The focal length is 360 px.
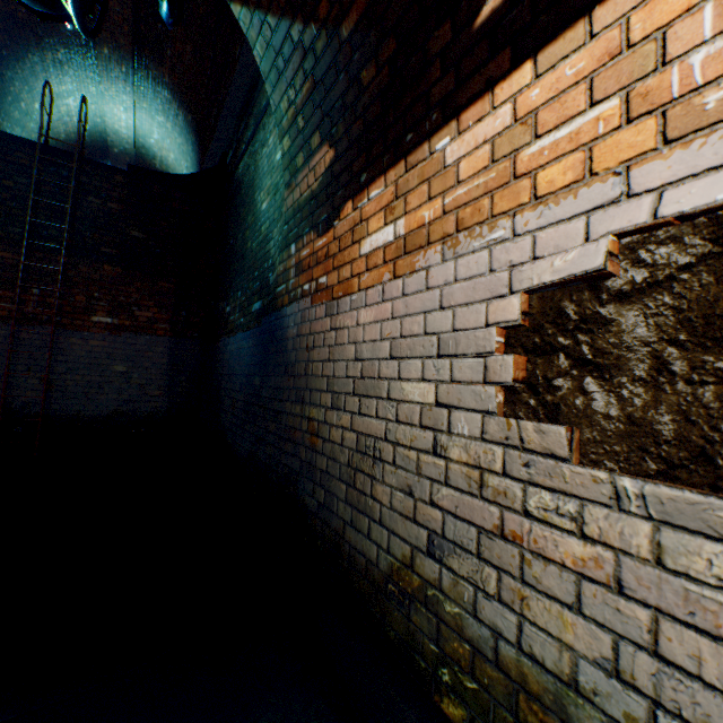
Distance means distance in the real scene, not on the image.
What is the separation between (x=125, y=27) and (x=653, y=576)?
12972 mm

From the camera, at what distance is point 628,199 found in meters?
0.87

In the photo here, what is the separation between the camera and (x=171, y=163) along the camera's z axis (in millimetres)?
13133

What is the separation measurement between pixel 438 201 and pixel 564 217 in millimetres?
555

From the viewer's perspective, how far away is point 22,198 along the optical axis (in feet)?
17.4

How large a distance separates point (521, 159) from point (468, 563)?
4.27ft

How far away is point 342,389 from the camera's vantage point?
79.3 inches

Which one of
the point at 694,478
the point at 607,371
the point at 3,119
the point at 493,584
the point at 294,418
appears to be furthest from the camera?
the point at 3,119

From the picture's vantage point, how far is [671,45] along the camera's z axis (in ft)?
2.67

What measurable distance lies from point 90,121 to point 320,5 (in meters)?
14.6

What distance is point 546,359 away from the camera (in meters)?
1.01

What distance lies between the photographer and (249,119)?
5.18 m

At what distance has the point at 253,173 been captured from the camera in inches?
179

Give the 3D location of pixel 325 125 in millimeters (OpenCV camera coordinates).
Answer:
(-218, -1441, 2211)

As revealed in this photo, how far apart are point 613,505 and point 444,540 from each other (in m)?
0.61

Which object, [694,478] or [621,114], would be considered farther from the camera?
[621,114]

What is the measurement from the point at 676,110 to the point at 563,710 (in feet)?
4.74

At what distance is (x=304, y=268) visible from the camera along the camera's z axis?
8.55 ft

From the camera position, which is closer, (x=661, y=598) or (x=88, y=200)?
(x=661, y=598)

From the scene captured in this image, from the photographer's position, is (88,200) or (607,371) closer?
(607,371)

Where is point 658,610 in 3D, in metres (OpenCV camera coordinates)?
(0.63, 0.53, 0.76)

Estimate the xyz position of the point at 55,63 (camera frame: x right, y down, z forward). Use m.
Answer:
(-7.96, -7.75, 9.41)

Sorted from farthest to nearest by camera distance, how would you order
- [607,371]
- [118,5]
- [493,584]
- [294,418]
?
1. [118,5]
2. [294,418]
3. [493,584]
4. [607,371]
